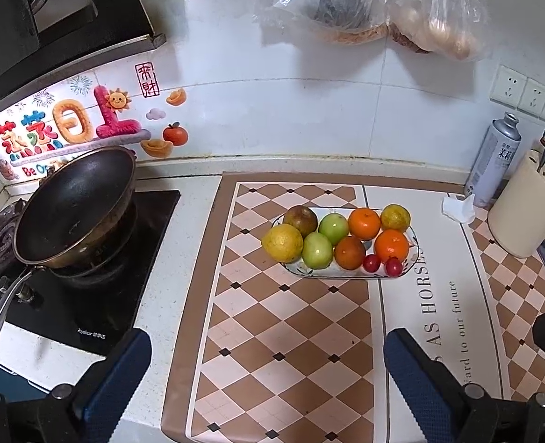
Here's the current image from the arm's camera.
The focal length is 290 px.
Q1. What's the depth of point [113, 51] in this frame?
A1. About 37.5 cm

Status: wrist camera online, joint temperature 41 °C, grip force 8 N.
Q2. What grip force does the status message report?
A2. 8 N

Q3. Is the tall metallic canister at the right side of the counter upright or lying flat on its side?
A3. It is upright, leaning slightly.

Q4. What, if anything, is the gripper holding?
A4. The gripper isn't holding anything.

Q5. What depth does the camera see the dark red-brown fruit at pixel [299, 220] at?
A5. About 49.2 cm

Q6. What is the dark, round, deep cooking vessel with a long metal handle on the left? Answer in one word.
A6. Wok

